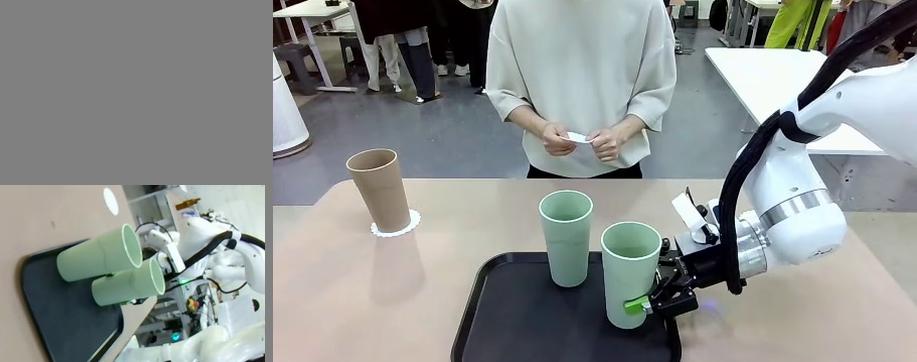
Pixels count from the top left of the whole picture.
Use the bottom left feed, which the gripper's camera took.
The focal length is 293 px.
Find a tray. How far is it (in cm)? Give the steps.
Position in the image: (70, 327)
Edges: (49, 251), (96, 361)
Size in the image = √((96 − 49)² + (361 − 251)²) = 120 px
Actual size ≈ 25.6 cm
Depth = focal length × actual size ÷ size in the image = 293 × 25.6 ÷ 120 = 62.5 cm
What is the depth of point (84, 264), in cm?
56.0
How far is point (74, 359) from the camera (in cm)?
57.8
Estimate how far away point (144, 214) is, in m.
3.932
